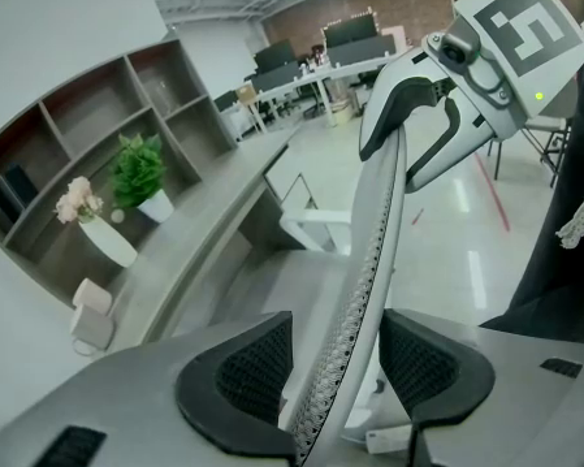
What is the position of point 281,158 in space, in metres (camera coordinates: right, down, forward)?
(-0.044, -0.281, 0.709)

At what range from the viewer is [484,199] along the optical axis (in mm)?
839

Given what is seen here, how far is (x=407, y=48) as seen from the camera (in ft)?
4.489

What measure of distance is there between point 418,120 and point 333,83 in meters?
1.224

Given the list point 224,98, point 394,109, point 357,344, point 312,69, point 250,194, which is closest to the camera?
point 357,344

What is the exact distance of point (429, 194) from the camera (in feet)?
3.518

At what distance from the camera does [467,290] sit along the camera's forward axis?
0.653 metres

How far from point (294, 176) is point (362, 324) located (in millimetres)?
773

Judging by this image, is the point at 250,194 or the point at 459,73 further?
the point at 250,194

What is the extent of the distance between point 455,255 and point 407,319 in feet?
3.405

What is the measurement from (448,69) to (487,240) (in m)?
1.097

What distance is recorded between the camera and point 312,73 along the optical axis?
2.072 m

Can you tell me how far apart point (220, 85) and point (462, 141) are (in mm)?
4515

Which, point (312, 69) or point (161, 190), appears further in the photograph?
point (312, 69)

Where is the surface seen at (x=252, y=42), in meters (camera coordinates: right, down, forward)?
(-1.156, -4.509, 3.547)

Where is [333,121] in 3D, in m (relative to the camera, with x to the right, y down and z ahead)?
(0.544, -1.578, 2.463)

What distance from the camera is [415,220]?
3.335 feet

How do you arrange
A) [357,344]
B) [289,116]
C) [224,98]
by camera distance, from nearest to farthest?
[357,344] → [224,98] → [289,116]

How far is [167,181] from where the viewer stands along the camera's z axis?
734mm

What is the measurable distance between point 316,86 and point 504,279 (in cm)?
298.9

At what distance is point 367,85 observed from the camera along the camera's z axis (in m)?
2.365

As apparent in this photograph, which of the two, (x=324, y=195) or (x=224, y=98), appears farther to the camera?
(x=224, y=98)

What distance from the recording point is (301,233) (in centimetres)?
83.5
